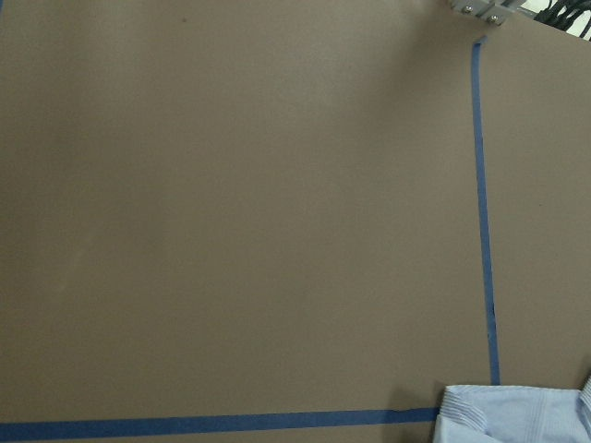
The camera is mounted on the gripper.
Camera-to-point (218,305) range?
A) 28.9 centimetres
B) 219.7 centimetres
C) 56.9 centimetres
D) 111.8 centimetres
A
I wonder if point (474,77) is further away from the camera than point (395,305).
A) Yes
B) No
A
Range to point (386,179)?
A) 20.8 centimetres
B) 61.0 centimetres
C) 35.6 centimetres
C
What's the distance from my viewpoint to point (416,22)?
A) 40.2 centimetres
B) 78.3 centimetres
C) 152.3 centimetres
A
Can you tell me whether point (66,173) or point (307,166) is closer to the camera?
A) point (66,173)
B) point (307,166)
A
